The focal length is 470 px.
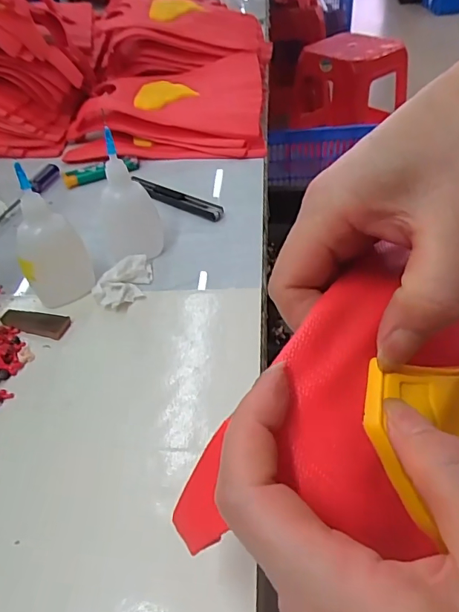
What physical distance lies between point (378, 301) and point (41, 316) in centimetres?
23.6

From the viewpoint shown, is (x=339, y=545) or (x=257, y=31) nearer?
(x=339, y=545)

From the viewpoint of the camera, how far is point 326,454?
0.522ft

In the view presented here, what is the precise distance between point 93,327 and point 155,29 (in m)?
0.465

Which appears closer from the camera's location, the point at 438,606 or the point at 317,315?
the point at 438,606

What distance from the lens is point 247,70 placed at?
57.0 centimetres

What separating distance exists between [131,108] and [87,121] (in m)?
0.058

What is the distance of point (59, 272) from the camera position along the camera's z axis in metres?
0.333

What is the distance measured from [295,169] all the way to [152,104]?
1003mm

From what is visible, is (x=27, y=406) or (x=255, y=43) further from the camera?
(x=255, y=43)

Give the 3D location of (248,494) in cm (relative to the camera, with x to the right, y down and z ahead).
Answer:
(0.5, 5.2, 12.8)

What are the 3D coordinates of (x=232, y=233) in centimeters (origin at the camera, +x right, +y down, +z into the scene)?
(0.2, -6.1, 39.5)

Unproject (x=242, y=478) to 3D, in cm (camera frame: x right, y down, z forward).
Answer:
(0.4, 4.9, 13.2)

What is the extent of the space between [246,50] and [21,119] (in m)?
0.293

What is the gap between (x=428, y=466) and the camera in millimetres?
134

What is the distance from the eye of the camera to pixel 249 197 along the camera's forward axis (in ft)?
1.422

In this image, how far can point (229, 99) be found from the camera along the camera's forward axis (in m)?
0.524

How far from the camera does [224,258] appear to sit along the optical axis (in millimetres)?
372

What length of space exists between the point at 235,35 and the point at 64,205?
36.0 cm

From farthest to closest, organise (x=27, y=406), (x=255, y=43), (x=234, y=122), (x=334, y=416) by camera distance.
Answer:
(x=255, y=43) > (x=234, y=122) > (x=27, y=406) > (x=334, y=416)

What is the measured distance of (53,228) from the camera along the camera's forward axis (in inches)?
12.48

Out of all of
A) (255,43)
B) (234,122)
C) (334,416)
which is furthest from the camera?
(255,43)

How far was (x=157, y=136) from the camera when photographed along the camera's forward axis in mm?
511
